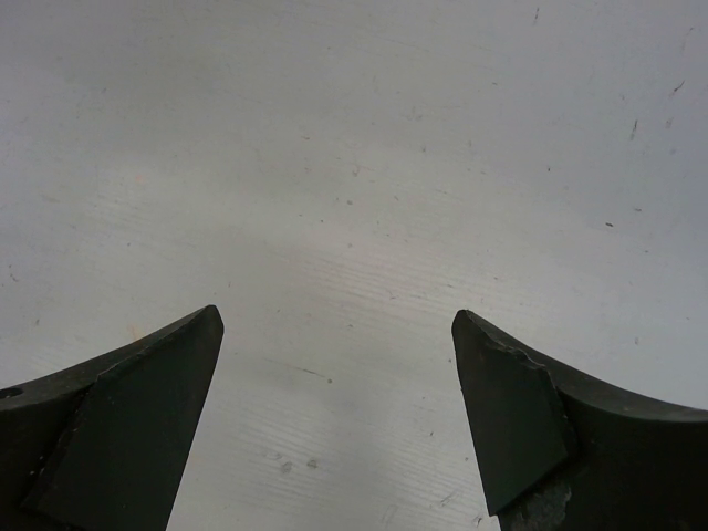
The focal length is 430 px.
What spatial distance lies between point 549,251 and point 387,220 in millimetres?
103

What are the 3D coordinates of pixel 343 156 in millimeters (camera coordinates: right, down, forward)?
(-7, -75, 282)

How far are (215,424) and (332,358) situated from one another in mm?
79

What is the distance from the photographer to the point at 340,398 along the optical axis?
0.842 feet

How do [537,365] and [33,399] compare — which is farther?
[537,365]

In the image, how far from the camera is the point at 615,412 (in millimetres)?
65

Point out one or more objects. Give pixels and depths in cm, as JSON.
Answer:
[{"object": "bare white table", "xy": [354, 166], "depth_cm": 28.1}]

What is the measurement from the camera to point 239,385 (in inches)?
10.17

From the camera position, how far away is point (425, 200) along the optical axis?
27.6 cm

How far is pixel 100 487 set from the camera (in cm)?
8.1

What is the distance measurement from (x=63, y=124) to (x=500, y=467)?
32.8 cm

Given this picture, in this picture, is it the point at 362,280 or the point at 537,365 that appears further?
the point at 362,280

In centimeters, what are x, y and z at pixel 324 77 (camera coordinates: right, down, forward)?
(-2.0, -13.1, 29.1)

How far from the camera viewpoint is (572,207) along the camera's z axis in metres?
0.275

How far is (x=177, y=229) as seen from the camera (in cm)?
27.4

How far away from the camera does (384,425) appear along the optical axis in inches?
9.99

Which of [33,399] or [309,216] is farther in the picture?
[309,216]

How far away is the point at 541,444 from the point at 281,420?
0.198m
